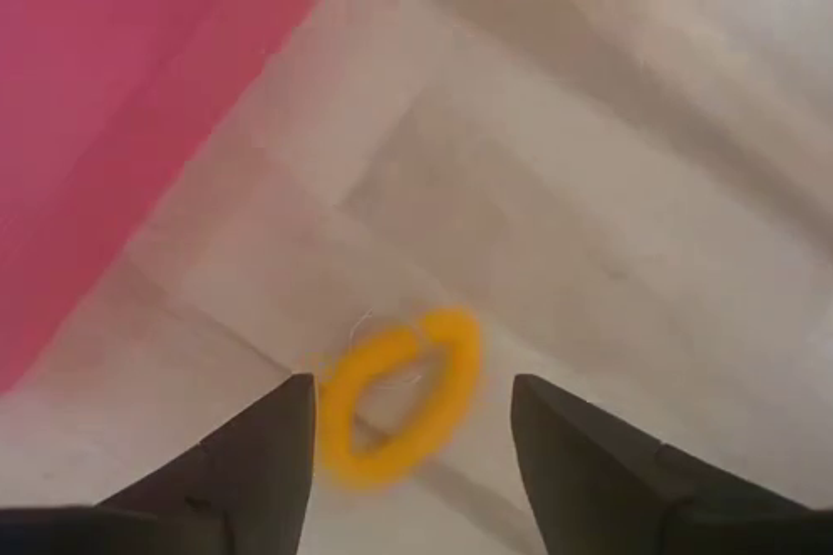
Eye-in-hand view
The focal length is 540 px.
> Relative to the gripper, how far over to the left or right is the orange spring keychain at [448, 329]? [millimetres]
15 millimetres right
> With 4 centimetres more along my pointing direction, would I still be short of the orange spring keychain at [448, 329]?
yes
